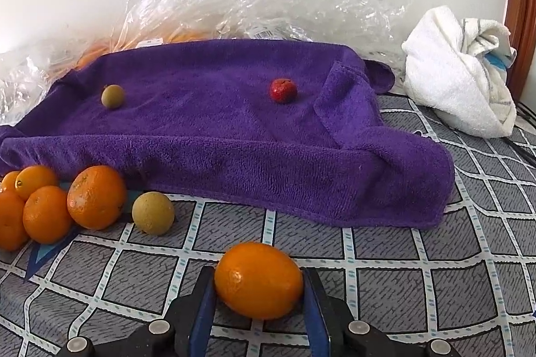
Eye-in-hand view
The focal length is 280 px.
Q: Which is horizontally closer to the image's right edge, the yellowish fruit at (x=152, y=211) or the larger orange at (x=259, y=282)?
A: the larger orange
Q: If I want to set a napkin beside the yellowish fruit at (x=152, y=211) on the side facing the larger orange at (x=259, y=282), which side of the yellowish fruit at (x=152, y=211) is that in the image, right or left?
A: right
